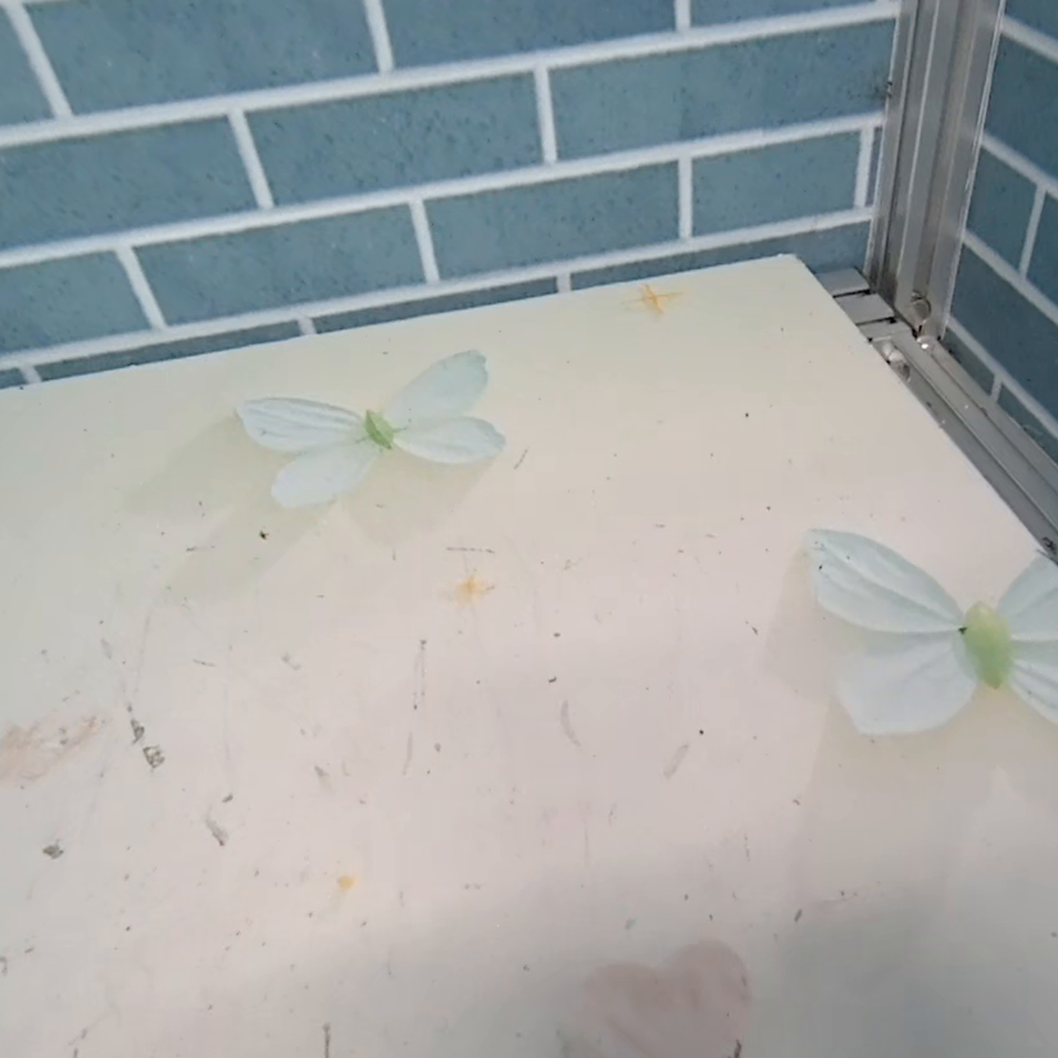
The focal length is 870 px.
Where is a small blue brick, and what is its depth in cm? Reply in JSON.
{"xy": [612, 212], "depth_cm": 41.6}
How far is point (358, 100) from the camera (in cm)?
36.1
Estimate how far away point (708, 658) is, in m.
0.260
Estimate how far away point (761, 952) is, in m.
0.199
